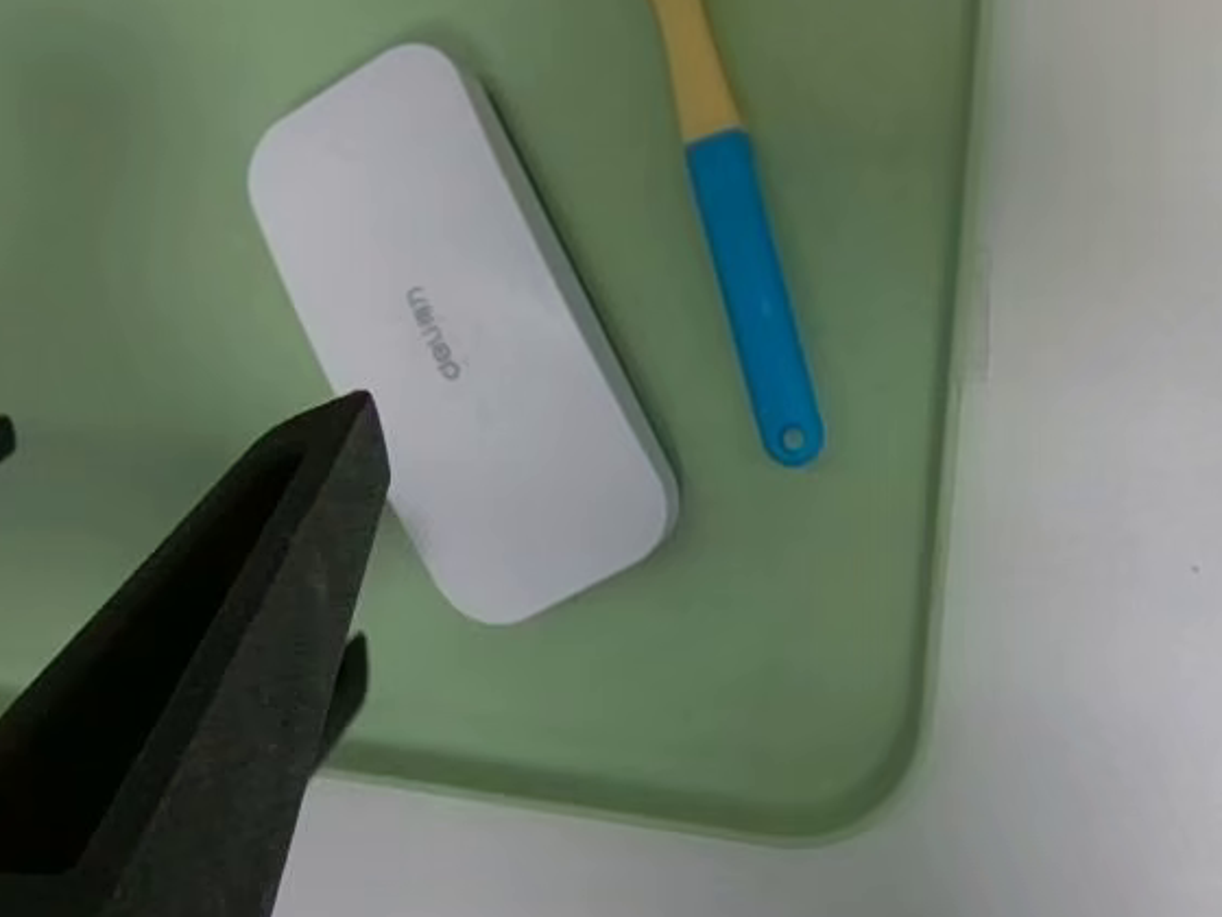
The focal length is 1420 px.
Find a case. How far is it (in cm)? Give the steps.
Location: (454, 339)
Edge pixels: (329, 84), (582, 590)
Size in pixels = √((582 − 329)² + (590 − 84)²) = 566 px
Real size ≈ 13.1 cm
Distance from the camera = focal length × real size ÷ size in pixels = 1420 × 13.1 ÷ 566 = 32.9 cm
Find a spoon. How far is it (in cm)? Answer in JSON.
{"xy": [708, 86], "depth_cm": 32.4}
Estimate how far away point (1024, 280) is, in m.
0.325
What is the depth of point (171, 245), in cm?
37.0
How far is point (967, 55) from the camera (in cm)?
32.1
